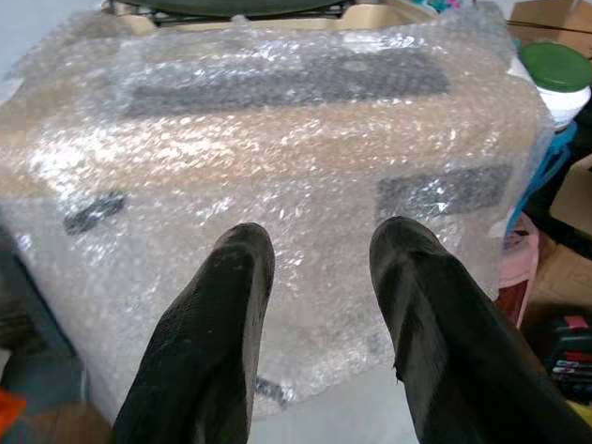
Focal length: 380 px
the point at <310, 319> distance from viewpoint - 38 cm
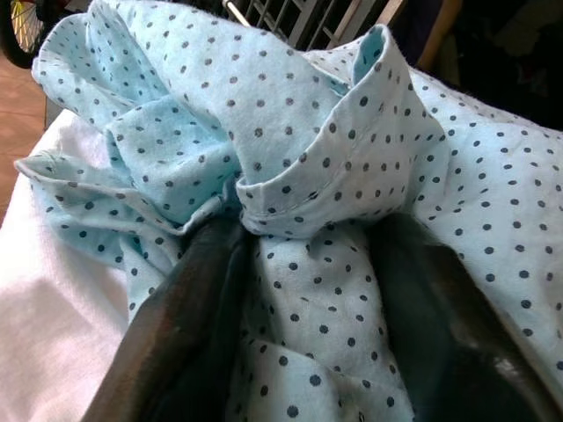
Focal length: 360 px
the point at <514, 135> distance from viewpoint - 9 cm
